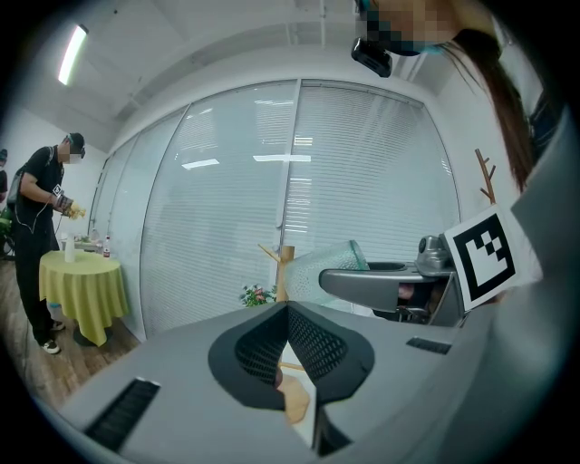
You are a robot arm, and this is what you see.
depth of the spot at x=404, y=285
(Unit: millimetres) Around 87mm.
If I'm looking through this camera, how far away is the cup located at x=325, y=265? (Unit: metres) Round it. Around 0.15m.
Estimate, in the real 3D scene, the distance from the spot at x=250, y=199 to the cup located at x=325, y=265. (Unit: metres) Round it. Around 0.61m.
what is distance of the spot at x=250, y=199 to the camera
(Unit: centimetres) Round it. Around 67cm.
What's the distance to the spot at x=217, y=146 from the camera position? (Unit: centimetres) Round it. Around 75cm.
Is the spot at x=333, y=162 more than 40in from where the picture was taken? No.
